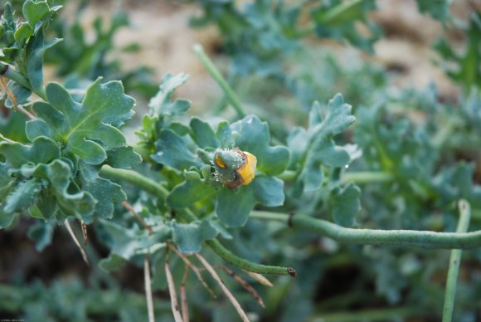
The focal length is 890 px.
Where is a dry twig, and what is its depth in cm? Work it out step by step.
Position in the image: (193, 269)
Edge pixels: (167, 242), (216, 296)
Size in the image = sqrt((216 - 167)^2 + (296 - 242)^2) = 73 px
True size: about 2.8 cm
Distance from the camera = focal length * true size / size in the image = 890 * 2.8 / 73 = 34.1 cm
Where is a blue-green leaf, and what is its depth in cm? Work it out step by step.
Position in the image: (84, 119)
Edge pixels: (26, 124), (130, 115)
Size in the image = sqrt((130 - 26)^2 + (124 - 115)^2) = 104 px
True size: about 3.6 cm
Distance from the camera = focal length * true size / size in the image = 890 * 3.6 / 104 = 30.8 cm
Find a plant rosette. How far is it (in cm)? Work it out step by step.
Position in the image: (225, 167)
Edge pixels: (153, 153), (281, 180)
Size in the image = sqrt((281 - 153)^2 + (180 - 153)^2) = 131 px
True size: about 4.9 cm
Distance from the camera = focal length * true size / size in the image = 890 * 4.9 / 131 = 33.3 cm
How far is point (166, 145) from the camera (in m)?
0.33
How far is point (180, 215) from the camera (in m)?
0.35
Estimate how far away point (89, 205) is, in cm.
29.4
